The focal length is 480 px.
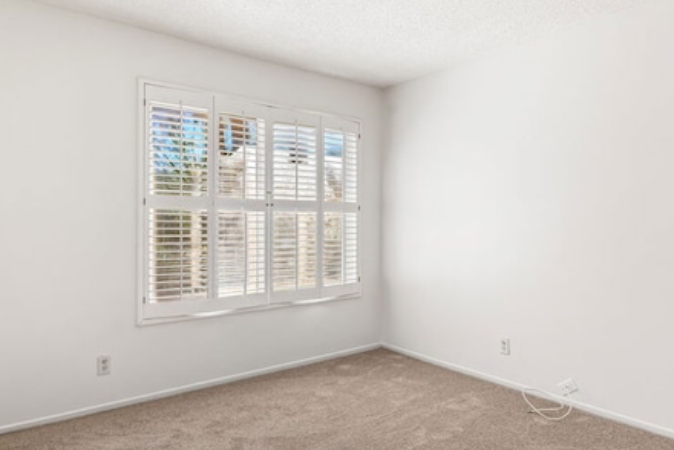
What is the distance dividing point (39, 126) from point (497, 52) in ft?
9.97

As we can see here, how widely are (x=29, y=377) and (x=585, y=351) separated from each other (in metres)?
3.30

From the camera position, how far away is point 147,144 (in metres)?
3.12

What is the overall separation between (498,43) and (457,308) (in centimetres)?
199

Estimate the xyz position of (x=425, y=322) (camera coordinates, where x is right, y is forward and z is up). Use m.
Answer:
(0.74, 4.06, -0.82)

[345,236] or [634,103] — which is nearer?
[634,103]

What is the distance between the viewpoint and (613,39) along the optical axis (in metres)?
2.85

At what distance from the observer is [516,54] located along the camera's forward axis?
337 cm

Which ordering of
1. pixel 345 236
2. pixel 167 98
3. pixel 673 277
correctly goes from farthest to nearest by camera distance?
pixel 345 236 > pixel 167 98 > pixel 673 277

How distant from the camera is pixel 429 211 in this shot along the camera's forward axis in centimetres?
401

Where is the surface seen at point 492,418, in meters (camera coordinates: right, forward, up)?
(0.93, 2.87, -1.16)

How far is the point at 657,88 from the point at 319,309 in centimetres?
278

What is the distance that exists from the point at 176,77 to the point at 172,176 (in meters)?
0.68

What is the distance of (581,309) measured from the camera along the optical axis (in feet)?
9.91

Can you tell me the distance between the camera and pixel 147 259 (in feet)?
10.2

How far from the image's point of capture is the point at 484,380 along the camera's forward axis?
11.6ft

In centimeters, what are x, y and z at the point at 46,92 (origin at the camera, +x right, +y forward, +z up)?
(-167, 276, 76)

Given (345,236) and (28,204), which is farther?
(345,236)

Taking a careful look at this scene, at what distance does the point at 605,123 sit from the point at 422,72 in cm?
157

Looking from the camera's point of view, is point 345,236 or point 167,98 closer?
point 167,98

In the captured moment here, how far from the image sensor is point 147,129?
122 inches

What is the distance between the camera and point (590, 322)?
2.97 metres

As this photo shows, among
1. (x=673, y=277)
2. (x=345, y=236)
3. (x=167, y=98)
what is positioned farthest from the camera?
(x=345, y=236)
